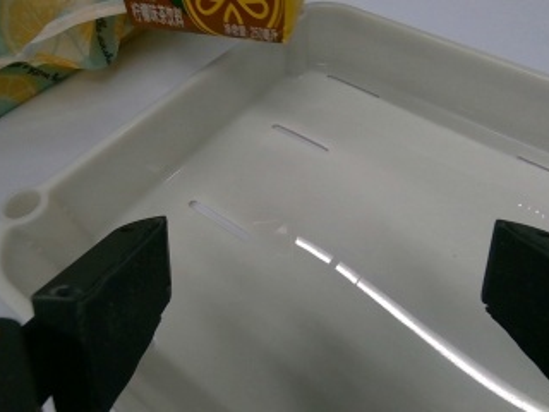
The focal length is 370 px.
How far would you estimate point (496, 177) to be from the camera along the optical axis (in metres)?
0.178

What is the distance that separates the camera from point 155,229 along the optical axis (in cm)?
8.7

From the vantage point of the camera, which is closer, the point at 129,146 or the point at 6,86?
the point at 129,146

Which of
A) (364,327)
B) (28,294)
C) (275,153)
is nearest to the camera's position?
(28,294)

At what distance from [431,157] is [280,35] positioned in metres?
0.096

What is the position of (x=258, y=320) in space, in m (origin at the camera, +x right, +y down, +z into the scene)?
(-0.006, 0.044, 0.144)

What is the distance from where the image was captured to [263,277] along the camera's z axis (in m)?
0.154

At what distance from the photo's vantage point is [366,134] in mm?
197

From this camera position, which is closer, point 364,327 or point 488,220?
point 364,327

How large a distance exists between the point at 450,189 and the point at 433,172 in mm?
12

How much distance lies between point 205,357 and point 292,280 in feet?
0.144

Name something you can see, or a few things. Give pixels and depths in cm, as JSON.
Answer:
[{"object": "juice box", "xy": [211, 19], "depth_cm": 15.7}, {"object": "bare tray floor", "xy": [373, 213], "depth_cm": 16.9}]

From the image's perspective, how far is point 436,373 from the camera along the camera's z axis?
130 mm

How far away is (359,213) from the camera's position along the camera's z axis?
0.555 feet

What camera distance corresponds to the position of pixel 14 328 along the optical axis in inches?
2.41

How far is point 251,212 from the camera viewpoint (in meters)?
0.172

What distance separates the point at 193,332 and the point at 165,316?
13mm

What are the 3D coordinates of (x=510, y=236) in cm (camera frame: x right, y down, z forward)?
(4.6, 0.6, 7.1)
